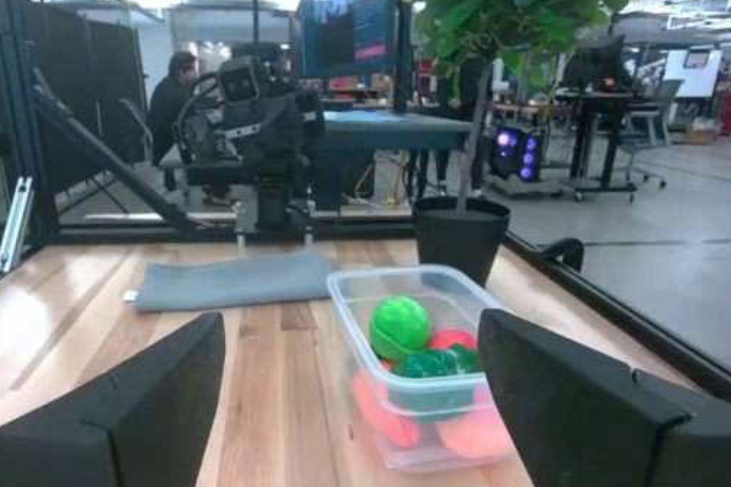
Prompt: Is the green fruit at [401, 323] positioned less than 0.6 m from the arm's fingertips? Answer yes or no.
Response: yes

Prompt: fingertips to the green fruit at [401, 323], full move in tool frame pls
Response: right by 0.060 m / down by 0.125 m / forward by 0.221 m

